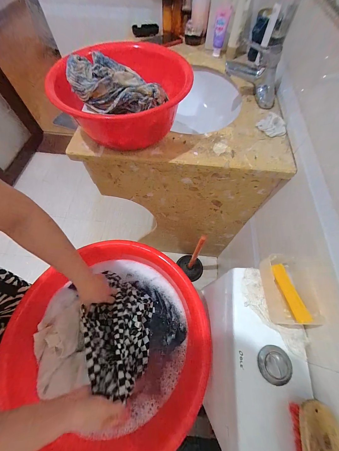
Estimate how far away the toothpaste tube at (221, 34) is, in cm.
62.5
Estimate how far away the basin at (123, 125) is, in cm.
45.0
